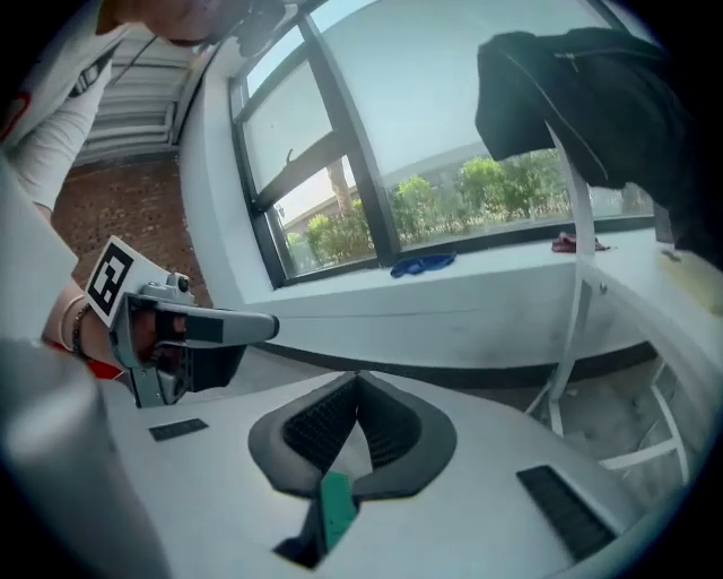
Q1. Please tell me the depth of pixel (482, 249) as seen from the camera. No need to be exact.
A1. 0.55 metres.

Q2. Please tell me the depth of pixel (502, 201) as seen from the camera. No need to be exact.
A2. 0.50 metres.

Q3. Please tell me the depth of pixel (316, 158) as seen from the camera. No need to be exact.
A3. 0.77 metres.

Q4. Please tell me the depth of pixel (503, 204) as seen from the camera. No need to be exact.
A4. 0.50 metres.

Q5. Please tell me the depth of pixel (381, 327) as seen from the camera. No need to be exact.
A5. 0.54 metres.

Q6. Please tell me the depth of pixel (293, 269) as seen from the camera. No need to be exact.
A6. 1.24 metres.

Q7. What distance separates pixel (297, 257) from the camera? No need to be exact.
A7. 1.16 metres.

